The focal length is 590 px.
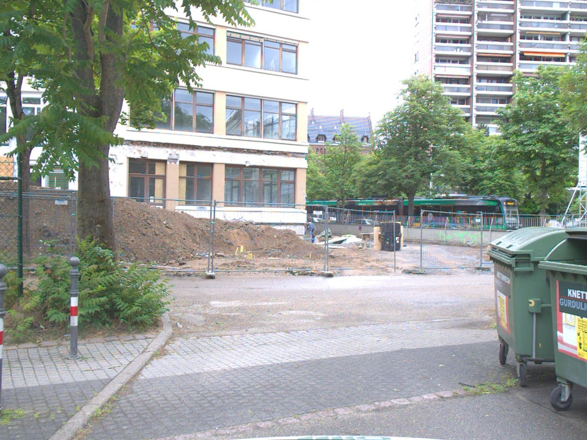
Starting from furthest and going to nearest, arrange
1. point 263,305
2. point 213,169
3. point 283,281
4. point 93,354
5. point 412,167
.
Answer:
point 412,167 > point 213,169 > point 283,281 > point 263,305 > point 93,354

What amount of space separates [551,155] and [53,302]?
35531 mm

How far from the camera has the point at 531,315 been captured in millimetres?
5630

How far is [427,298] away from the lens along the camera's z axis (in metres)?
12.3

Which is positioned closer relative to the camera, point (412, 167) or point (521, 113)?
point (521, 113)

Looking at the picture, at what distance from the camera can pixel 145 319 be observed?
7.62m

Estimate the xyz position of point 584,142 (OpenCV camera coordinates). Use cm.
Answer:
(634, -161, 1271)

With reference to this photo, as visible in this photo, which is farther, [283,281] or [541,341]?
[283,281]

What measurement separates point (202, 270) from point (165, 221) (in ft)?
24.2

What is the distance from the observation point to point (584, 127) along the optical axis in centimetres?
1256

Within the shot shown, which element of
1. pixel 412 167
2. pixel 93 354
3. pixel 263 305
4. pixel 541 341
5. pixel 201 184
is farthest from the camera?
pixel 412 167

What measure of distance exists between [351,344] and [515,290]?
232 cm

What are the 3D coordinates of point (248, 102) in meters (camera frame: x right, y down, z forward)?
(-2.92, -7.36, 38.88)

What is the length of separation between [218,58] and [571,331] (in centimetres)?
516

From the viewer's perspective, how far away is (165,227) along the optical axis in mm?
22381

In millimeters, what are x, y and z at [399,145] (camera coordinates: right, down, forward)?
(8643, -5796, 48130)

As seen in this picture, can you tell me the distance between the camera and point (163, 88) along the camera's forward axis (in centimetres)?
750

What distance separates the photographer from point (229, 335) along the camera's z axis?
314 inches

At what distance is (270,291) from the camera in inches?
520

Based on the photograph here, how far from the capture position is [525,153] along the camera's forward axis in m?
37.6

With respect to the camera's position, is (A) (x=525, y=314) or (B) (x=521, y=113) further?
(B) (x=521, y=113)

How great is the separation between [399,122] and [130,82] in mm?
42004

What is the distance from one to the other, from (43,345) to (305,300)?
19.0 ft
